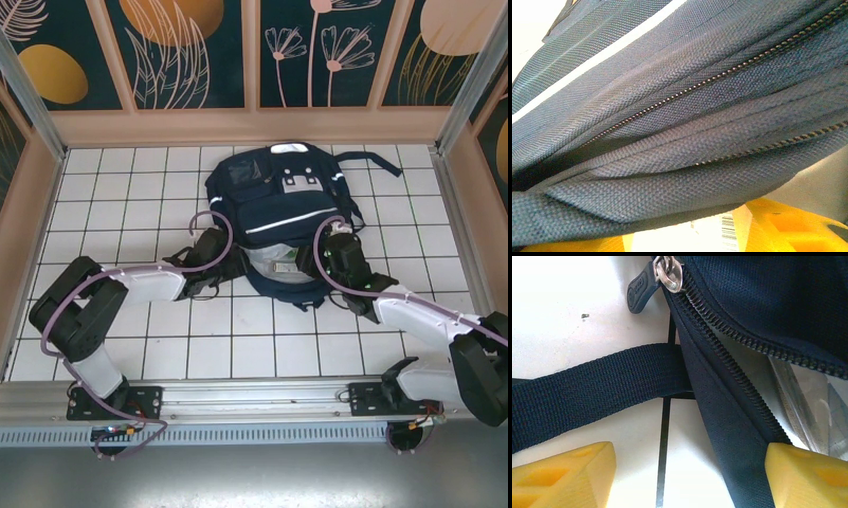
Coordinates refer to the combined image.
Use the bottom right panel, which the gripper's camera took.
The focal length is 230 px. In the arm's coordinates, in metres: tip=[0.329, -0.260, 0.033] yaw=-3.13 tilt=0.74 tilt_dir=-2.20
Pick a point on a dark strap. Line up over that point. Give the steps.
Dark strap: at (590, 397)
Going straight down, the gripper lands at: (668, 443)
Gap right in the picture ≈ -0.038 m
Gap up in the picture ≈ 0.022 m
Picture right, in the arm's axes = (cos(yaw), sin(yaw)) = (cos(-3.13), sin(-3.13)) = (-1.000, -0.012)
Picture up, in the arm's axes = (-sin(yaw), cos(yaw)) = (0.012, -1.000)
Move = gap right × picture right + gap up × picture up = -0.038 × (-1.000, -0.012) + 0.022 × (0.012, -1.000) = (0.038, -0.022) m
Target = tip + move = (0.329, -0.260) + (0.038, -0.022) = (0.367, -0.282) m
Distance to move = √(0.038² + (-0.022)²) = 0.044 m
Lined up before moving (within 0.02 m)? 0.044 ≥ 0.02, so no
